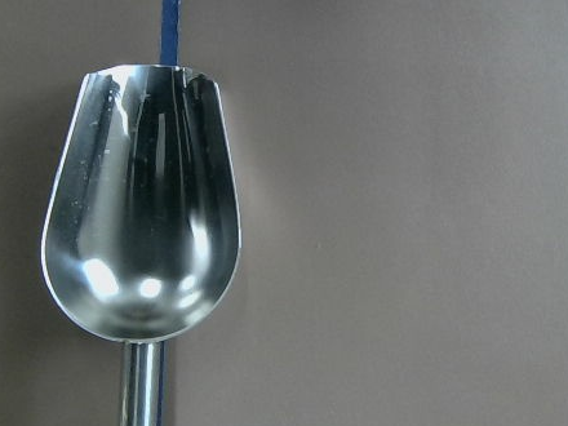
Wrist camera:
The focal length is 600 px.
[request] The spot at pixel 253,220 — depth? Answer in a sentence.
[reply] That's 34.4cm.
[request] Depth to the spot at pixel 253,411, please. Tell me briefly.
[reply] 34.8cm, roughly.
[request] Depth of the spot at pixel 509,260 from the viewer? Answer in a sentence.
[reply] Its depth is about 34.3cm.
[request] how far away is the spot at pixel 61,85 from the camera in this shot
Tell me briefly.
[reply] Roughly 34.0cm from the viewpoint.
